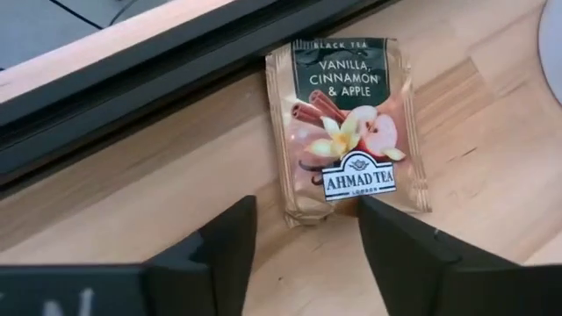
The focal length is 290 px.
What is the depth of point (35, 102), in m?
0.081
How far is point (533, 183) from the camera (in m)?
0.130
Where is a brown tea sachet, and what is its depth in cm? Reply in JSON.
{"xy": [340, 80], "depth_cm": 11.3}
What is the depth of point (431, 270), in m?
0.063
